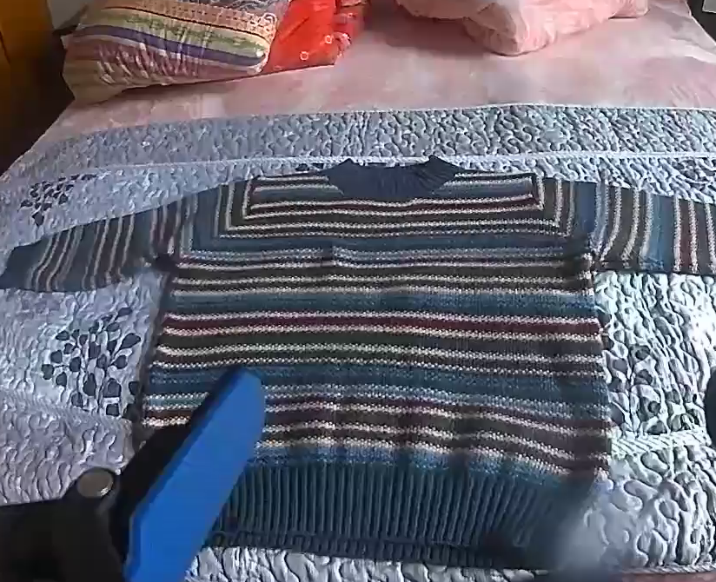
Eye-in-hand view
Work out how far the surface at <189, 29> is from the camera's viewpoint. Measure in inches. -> I'd estimate 37.2 inches.
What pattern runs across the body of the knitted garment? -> Horizontal stripes
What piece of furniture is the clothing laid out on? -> A bed
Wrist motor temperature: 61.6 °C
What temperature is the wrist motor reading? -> The wrist motor is reading 61.6 °C.
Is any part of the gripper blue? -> Yes, it is
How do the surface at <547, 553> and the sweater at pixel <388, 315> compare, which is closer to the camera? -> Closer: the surface at <547, 553>
